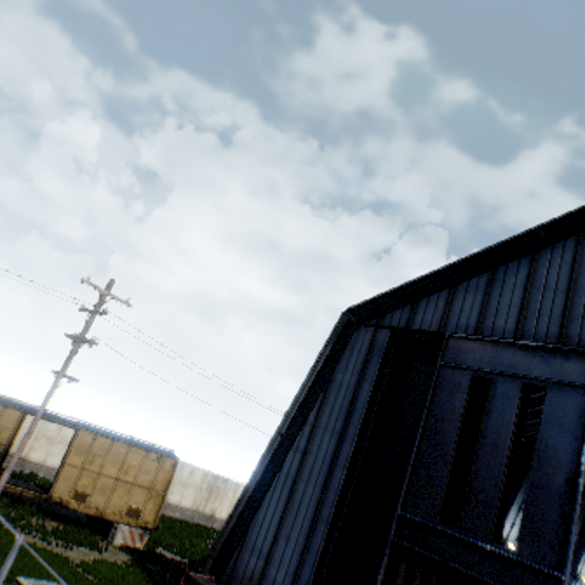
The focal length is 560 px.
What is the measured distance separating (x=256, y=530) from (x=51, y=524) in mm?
11932

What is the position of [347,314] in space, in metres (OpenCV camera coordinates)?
(2.08, 0.73, 20.91)

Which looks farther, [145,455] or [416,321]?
[145,455]

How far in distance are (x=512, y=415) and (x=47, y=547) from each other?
18.1 metres

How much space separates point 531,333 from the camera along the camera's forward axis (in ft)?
53.5

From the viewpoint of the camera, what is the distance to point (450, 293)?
18796 mm

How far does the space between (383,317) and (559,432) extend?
7214 mm

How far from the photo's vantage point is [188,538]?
111 feet

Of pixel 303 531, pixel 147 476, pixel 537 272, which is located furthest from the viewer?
pixel 147 476

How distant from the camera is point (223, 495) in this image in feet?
149

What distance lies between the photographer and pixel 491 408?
52.4 feet

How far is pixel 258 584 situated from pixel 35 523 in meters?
12.2

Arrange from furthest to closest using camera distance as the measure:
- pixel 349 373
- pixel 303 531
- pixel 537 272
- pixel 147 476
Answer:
pixel 147 476
pixel 349 373
pixel 303 531
pixel 537 272

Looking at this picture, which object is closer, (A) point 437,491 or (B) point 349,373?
(A) point 437,491

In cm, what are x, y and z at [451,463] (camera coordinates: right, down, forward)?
(467, 492, 1672)

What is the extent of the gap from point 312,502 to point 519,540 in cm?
674

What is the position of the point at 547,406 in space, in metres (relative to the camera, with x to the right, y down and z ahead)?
(6.80, 2.97, 14.99)

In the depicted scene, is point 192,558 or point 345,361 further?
point 192,558

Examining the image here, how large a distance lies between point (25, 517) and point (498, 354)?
2068 centimetres

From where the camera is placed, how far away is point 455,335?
1767 centimetres

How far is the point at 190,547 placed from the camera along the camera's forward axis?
109ft

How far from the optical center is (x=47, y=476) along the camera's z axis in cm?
3596

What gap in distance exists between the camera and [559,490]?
14.0 metres
